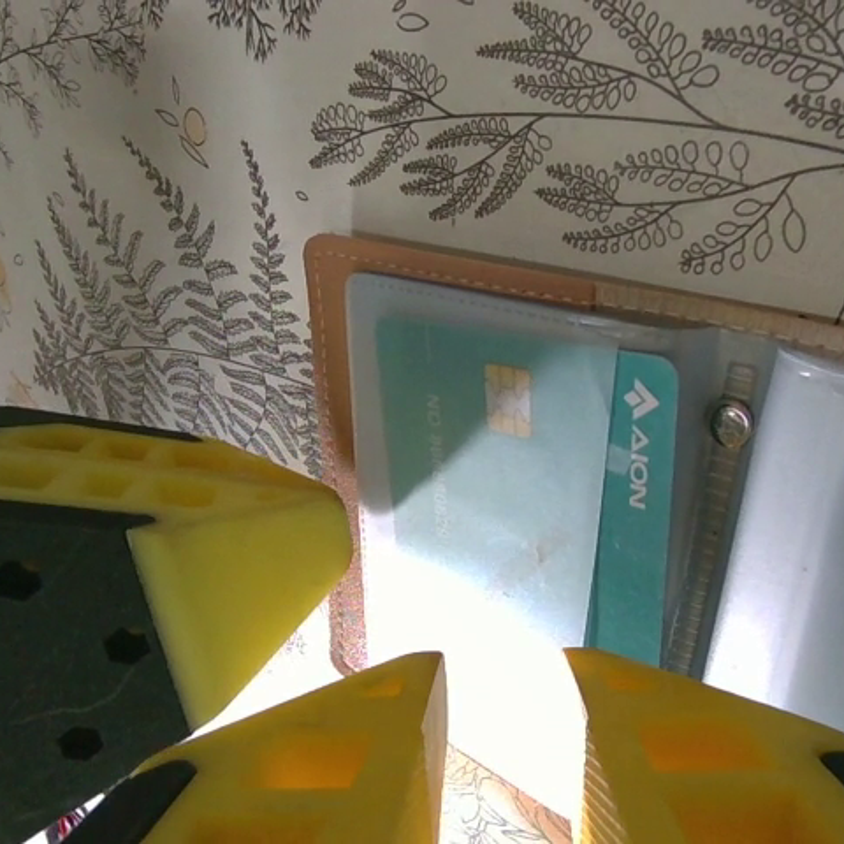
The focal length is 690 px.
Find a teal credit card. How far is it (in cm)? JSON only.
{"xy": [633, 549], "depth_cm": 10.5}
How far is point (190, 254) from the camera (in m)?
0.157
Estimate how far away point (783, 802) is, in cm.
5.8
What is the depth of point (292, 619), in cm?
11.9
